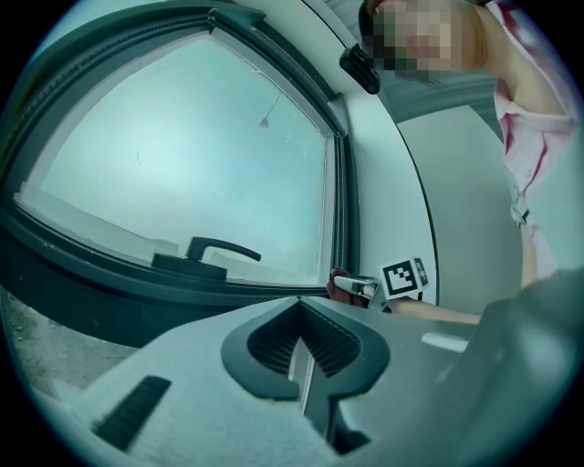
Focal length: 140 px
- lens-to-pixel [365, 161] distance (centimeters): 57.1
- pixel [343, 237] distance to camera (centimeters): 46.4
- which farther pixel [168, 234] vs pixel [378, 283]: pixel [378, 283]
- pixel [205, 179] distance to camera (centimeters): 24.0
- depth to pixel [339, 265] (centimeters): 44.0
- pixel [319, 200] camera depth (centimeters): 54.4
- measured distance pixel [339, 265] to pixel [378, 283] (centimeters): 20.5
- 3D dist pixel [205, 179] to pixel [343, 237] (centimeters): 43.3
